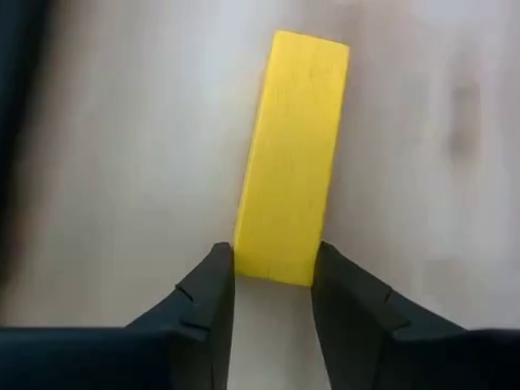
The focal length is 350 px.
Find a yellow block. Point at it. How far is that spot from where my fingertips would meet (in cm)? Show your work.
Where the fingertips would meet: pixel (272, 260), depth ≈ 11.0 cm
Yellow block: pixel (298, 115), depth ≈ 9.8 cm
Ahead = object depth - fingertip depth = 9.8 - 11.0 = -1.2 cm
Right of the fingertips ≈ 0.6 cm
Down from the fingertips ≈ -4.2 cm
Distance = √(ahead² + right² + down²) = √((-1.2)² + 0.6² + (-4.2)²) = 4.4 cm
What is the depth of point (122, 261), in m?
0.101
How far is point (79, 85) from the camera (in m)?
0.104
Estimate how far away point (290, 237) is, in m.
0.096
